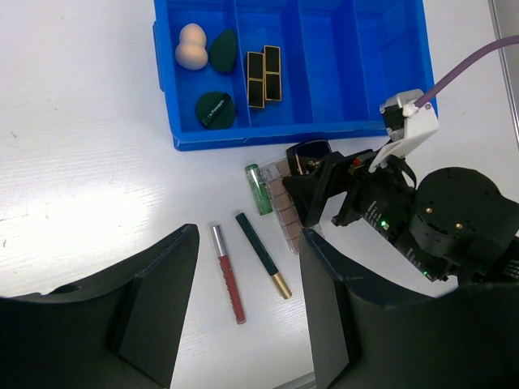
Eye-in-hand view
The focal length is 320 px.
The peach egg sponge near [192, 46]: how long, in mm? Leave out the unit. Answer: 54
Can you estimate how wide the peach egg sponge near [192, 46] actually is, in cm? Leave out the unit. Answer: 3.4
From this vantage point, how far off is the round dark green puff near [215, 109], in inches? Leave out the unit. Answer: 15.8
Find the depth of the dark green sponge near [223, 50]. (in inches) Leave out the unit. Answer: 15.6
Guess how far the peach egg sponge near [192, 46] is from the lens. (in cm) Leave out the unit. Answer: 37.5
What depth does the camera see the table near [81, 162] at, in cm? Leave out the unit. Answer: 37.2
